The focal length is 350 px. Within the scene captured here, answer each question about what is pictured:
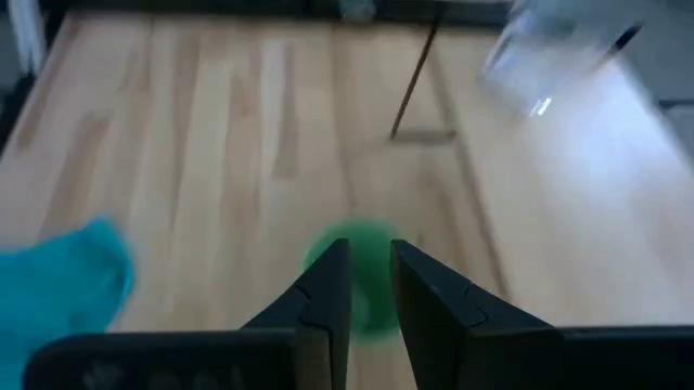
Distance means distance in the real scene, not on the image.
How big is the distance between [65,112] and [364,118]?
363 millimetres

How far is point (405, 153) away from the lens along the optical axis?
45.1 cm

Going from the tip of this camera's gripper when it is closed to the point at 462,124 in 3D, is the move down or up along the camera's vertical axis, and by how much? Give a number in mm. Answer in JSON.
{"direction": "up", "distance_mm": 76}

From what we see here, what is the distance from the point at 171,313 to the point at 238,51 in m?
0.36

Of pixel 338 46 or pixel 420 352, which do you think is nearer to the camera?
pixel 420 352

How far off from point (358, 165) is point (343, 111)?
0.09m

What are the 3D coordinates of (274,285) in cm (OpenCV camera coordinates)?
(-7.0, 8.9, 34.9)

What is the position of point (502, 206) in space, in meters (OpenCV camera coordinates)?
(0.111, 0.007, 0.249)

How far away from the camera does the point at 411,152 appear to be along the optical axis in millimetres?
453

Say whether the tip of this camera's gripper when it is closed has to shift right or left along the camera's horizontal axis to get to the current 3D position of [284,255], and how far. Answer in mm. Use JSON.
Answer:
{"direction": "left", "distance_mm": 73}

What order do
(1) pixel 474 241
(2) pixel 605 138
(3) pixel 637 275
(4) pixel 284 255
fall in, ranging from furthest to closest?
(1) pixel 474 241, (4) pixel 284 255, (2) pixel 605 138, (3) pixel 637 275

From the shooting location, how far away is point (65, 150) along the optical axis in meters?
0.39

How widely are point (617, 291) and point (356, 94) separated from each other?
1.213 feet

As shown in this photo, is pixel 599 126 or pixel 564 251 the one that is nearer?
pixel 564 251

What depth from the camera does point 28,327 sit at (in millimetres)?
268

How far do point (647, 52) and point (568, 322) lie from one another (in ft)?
9.24

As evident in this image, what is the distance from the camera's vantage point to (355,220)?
39.5 cm

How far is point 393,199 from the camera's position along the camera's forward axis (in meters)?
0.41

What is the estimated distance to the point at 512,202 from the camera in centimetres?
25.1

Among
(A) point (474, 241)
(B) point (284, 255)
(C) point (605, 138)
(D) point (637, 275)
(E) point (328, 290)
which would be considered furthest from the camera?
(A) point (474, 241)

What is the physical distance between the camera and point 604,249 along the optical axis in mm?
241

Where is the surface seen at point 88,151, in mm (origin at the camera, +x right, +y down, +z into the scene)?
(-290, -50, 395)

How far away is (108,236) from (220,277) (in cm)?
11.3

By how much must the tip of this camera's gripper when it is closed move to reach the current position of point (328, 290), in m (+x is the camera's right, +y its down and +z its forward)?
(-0.014, 0.001, -0.038)

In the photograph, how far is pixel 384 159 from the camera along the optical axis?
44.1cm

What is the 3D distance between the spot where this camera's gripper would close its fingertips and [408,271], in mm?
21

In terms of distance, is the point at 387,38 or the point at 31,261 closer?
the point at 31,261
